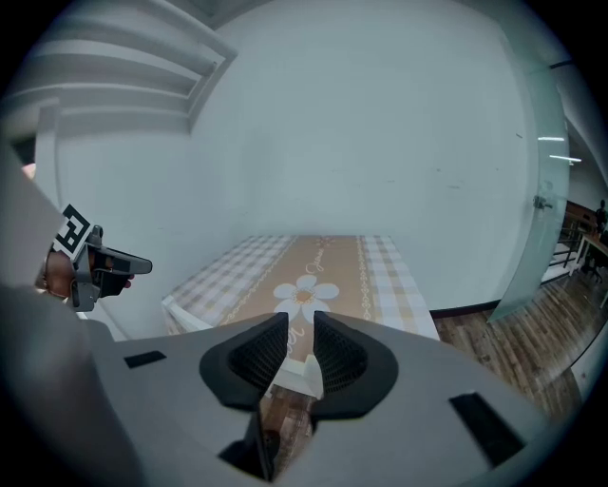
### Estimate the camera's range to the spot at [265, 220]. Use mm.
873

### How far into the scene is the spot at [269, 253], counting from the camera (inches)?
24.0

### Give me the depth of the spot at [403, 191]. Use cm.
60.9

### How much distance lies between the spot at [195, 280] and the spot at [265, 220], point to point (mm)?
528

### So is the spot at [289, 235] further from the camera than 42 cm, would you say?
Yep

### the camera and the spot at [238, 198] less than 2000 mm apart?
Yep

